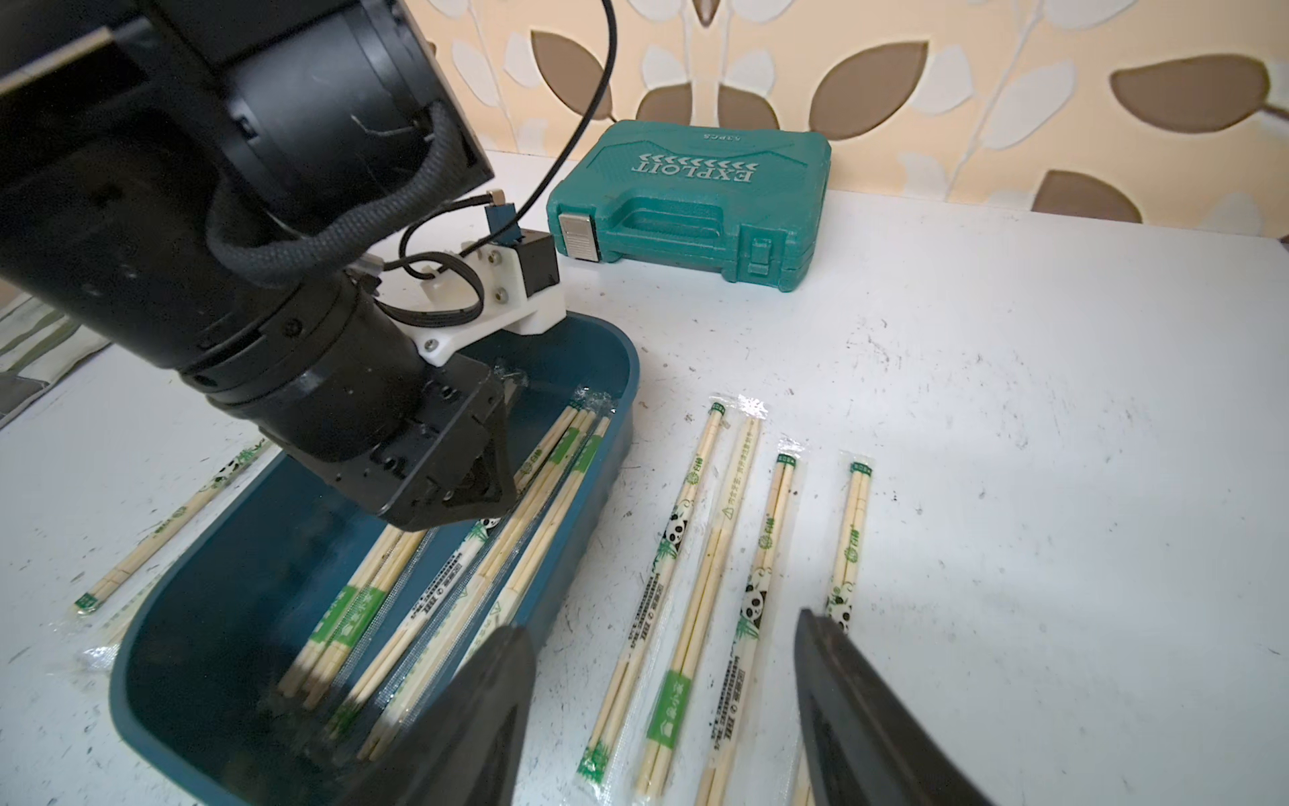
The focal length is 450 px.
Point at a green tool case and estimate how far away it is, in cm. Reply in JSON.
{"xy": [691, 197], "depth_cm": 40.5}
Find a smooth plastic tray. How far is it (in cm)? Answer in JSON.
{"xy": [225, 619], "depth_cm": 22.2}
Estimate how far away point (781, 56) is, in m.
0.464
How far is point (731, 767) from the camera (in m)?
0.198
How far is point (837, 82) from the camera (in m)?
0.462
